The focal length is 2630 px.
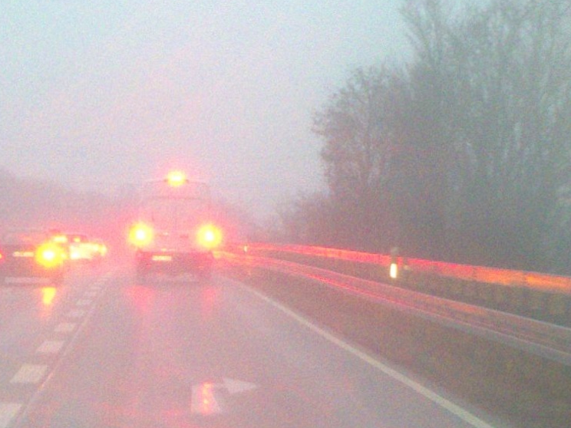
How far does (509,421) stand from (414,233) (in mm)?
17706

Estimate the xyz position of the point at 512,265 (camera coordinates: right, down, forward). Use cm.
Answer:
(167, 38, 1943)

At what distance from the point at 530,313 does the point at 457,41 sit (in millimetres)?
2060

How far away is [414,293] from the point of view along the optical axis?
3783cm

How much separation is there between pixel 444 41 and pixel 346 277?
1846cm

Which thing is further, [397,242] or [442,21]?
[397,242]

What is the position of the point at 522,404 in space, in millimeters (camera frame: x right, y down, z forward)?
(1977, 1583, 21938)

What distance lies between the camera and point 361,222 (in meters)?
37.8

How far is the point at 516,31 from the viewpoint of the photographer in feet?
63.9

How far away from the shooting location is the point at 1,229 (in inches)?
2476

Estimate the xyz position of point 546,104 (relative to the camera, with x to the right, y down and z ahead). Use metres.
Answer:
(1.92, -0.80, 19.42)

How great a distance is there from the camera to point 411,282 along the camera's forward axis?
124 ft

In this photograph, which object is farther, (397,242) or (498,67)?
(397,242)

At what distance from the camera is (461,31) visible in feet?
63.8

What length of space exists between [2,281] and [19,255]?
73cm

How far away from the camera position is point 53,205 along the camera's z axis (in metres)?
62.8

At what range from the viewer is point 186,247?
6753 centimetres

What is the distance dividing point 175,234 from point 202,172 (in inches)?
68.1

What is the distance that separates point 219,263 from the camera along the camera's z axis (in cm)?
6759

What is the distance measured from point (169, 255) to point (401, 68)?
48388mm
